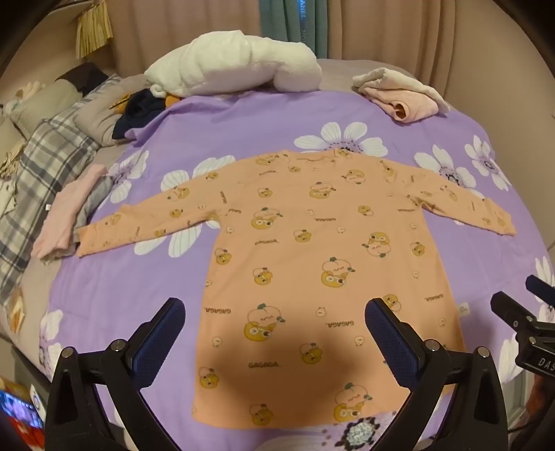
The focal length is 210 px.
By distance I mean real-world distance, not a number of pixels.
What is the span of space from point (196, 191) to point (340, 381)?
38.6 cm

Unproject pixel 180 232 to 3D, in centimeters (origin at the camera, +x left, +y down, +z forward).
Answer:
(16.2, -1.0, 33.9)

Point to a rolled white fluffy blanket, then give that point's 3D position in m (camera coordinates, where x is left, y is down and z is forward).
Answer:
(236, 66), at (0.100, -0.433, 0.404)

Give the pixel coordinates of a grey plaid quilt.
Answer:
(38,180)

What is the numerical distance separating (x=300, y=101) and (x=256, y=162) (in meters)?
0.267

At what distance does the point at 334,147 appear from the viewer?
45.4 cm

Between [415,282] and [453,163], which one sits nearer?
[415,282]

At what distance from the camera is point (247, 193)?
0.364m

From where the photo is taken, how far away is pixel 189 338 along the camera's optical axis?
237 millimetres

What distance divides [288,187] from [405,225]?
0.692 ft

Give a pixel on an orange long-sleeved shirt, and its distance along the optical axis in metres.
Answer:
[312,249], 0.288 metres

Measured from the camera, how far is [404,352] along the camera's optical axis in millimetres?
65

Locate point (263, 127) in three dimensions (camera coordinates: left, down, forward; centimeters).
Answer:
(3.2, -29.0, 50.5)

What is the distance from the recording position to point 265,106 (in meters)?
0.512

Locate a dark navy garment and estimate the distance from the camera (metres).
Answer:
(138, 111), 0.513 metres

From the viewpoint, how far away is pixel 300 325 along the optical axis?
0.231 meters

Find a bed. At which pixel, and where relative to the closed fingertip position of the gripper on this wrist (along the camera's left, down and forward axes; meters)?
[145, 277], offset (0.206, 0.026, 0.161)

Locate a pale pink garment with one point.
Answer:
[69,211]

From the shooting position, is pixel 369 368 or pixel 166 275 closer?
pixel 369 368

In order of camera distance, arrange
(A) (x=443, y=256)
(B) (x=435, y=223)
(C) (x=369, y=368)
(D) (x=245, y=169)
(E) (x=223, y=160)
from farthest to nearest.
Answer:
(E) (x=223, y=160) > (D) (x=245, y=169) > (B) (x=435, y=223) > (A) (x=443, y=256) > (C) (x=369, y=368)

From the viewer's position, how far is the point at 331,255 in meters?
0.282

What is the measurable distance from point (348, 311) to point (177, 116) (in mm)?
628

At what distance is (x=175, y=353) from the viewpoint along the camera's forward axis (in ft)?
0.738
